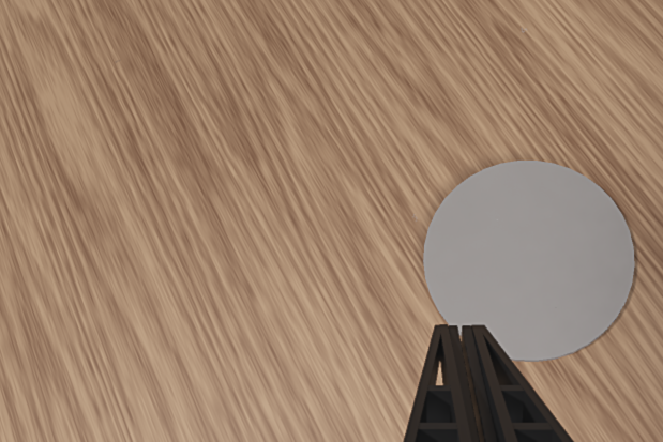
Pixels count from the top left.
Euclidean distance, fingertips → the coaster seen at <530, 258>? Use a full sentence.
Measured at the fingertips, my distance to the coaster seen at <530, 258> is 15.7 cm.
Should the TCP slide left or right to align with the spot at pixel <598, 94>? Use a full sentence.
Compared with the jaws, the spot at pixel <598, 94> is off to the right.
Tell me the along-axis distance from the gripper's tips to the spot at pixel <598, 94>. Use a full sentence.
Along the gripper's pointing direction, the spot at pixel <598, 94> lies ahead of the fingertips by 19.1 cm.
